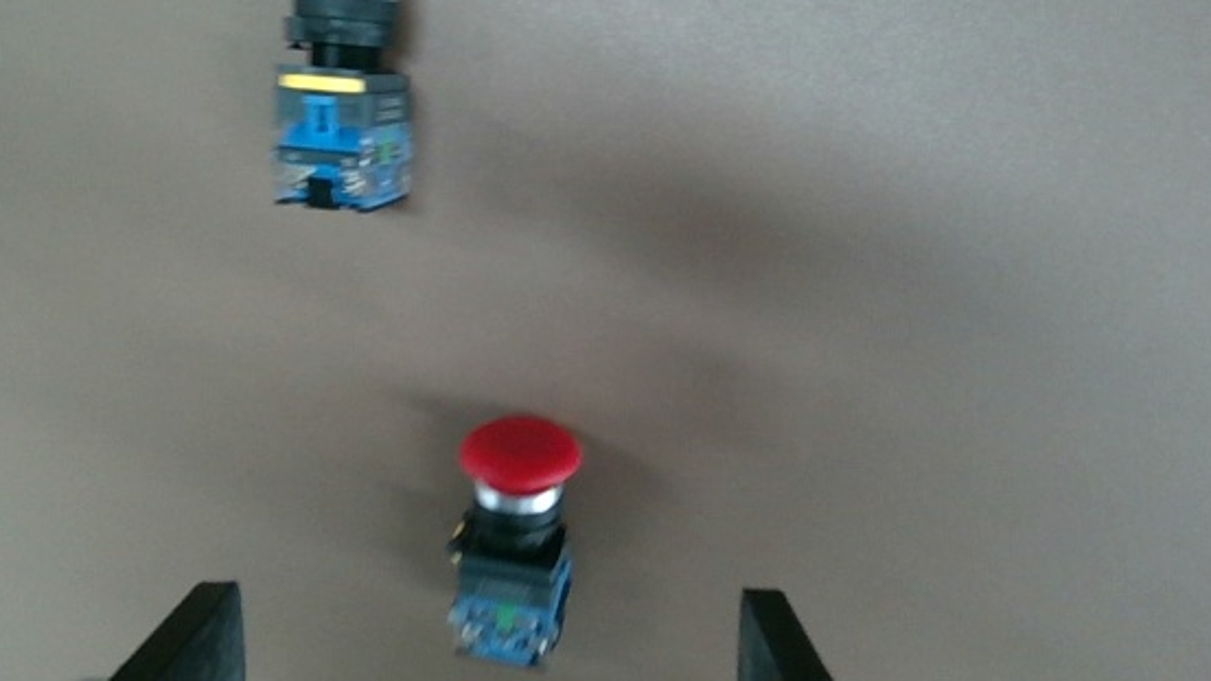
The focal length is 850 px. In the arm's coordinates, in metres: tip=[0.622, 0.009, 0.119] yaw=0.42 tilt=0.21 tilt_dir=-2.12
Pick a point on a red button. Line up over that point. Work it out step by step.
Red button: at (522, 452)
Spot straight below the gripper: (584, 393)
Offset right in the picture ≈ -0.017 m
Offset up in the picture ≈ -0.013 m
Picture right, in the arm's axes = (cos(yaw), sin(yaw)) = (cos(0.42), sin(0.42)) = (0.913, 0.408)
Picture up, in the arm's axes = (-sin(yaw), cos(yaw)) = (-0.408, 0.913)
Move = offset right × picture right + offset up × picture up = -0.017 × (0.913, 0.408) + (-0.013) × (-0.408, 0.913) = (-0.010, -0.019) m
New position = tip + move = (0.622, 0.009) + (-0.010, -0.019) = (0.612, -0.010) m
Length of the move = √((-0.010)² + (-0.019)²) = 0.021 m
Lined up already (within 0.02 m)? 0.021 ≥ 0.02, so no
